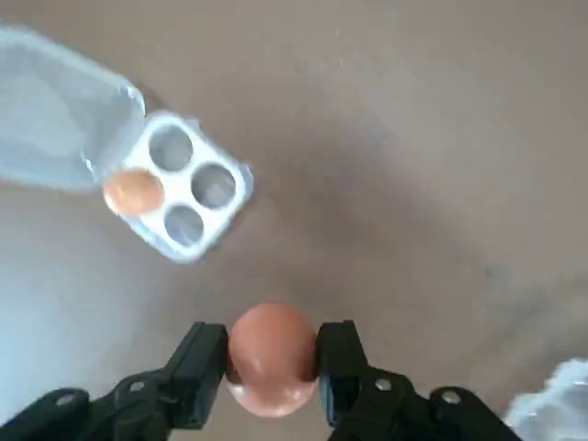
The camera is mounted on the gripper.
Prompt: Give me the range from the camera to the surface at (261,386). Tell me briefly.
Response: About 12.0 cm.

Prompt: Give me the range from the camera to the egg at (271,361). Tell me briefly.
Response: About 12.0 cm.

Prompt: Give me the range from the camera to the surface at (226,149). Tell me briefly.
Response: About 31.5 cm.

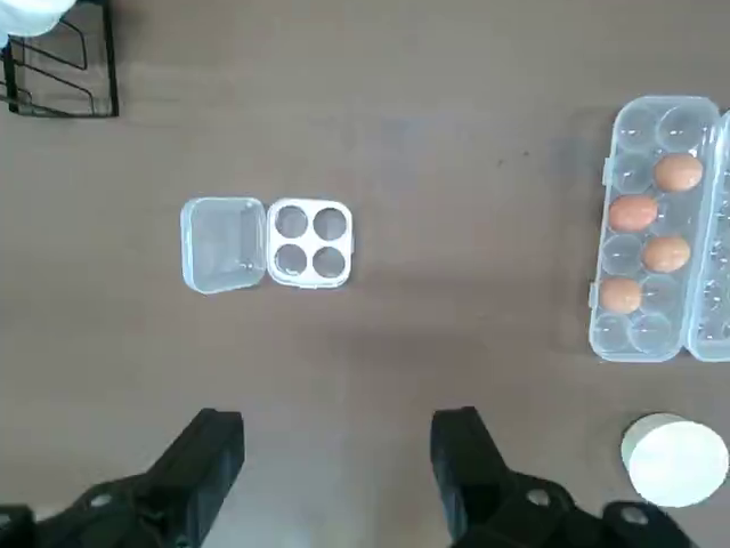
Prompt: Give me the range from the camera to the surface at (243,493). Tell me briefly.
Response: About 63.6 cm.

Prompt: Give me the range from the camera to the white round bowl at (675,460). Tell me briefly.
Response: About 54.9 cm.

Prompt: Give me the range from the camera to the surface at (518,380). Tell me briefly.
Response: About 58.1 cm.

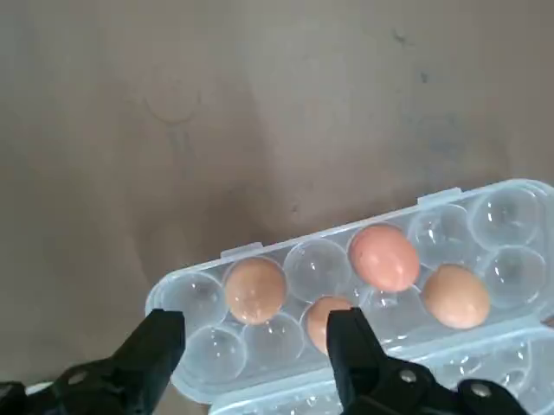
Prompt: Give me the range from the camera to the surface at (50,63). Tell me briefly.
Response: About 24.0 cm.

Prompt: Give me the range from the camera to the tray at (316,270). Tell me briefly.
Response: About 26.0 cm.

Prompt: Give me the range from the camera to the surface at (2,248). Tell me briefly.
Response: About 26.7 cm.

